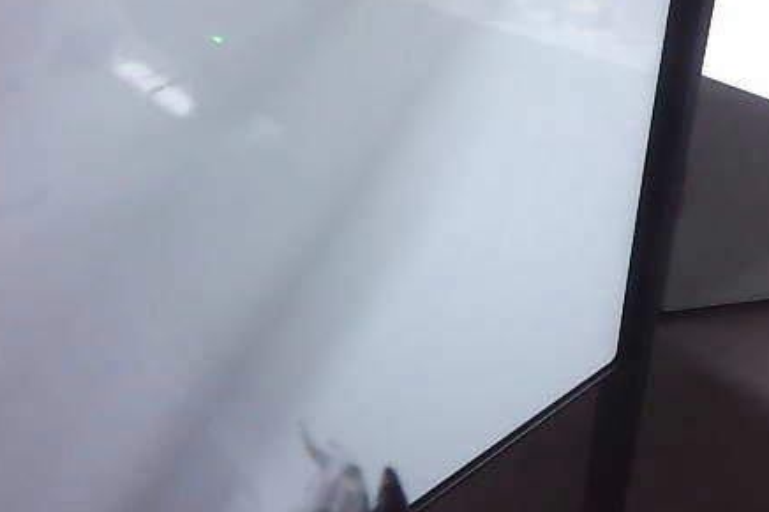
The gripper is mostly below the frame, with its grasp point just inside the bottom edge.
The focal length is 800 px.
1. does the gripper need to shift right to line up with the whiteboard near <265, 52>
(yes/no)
no
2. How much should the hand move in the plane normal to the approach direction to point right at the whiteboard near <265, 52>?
It's 0.075 meters to the left and 0.048 meters down.
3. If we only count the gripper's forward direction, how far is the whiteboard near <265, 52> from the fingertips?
0.284 meters or so.
